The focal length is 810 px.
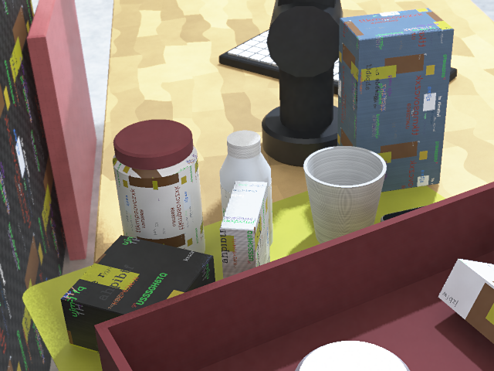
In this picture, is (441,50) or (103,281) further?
(441,50)

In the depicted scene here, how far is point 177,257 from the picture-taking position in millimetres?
674

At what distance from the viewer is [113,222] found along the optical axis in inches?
32.07

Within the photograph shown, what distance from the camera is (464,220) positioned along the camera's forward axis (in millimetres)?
701

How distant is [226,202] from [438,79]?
24.0 cm

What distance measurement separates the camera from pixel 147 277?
653 millimetres

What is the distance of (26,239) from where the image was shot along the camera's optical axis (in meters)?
1.682

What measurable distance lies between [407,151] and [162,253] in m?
0.287

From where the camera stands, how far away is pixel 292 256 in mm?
626

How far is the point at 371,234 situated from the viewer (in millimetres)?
652

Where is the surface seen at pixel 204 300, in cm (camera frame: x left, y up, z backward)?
(3.1, -8.5, -59.8)

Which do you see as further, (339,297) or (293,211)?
(293,211)

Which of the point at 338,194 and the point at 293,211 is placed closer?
the point at 338,194

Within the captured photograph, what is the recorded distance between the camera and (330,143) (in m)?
0.879

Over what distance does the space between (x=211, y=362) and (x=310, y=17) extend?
0.364m

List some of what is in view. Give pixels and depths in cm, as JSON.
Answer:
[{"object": "box", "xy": [245, 229], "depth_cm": 64.1}, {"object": "jar", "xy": [159, 184], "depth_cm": 67.9}]

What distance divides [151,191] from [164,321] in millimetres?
134

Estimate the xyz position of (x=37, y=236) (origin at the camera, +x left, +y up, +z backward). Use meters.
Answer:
(0.467, -0.114, -1.804)
